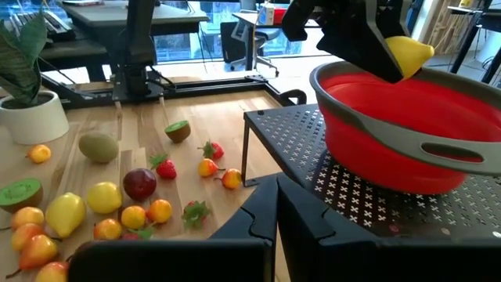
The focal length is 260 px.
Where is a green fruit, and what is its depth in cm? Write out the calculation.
Pixel: (98, 145)
Opposite edges: (98, 132), (98, 162)
Size in pixels = 162 - 132 = 30 px
Actual size: about 5.3 cm
Depth = focal length * actual size / size in pixels = 260 * 5.3 / 30 = 45.9 cm
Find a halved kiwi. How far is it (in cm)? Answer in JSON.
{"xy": [21, 194], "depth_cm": 34.3}
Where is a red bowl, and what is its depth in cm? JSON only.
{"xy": [441, 112], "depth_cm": 29.7}
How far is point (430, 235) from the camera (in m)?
0.18
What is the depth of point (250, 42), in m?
2.78
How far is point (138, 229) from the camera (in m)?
0.34
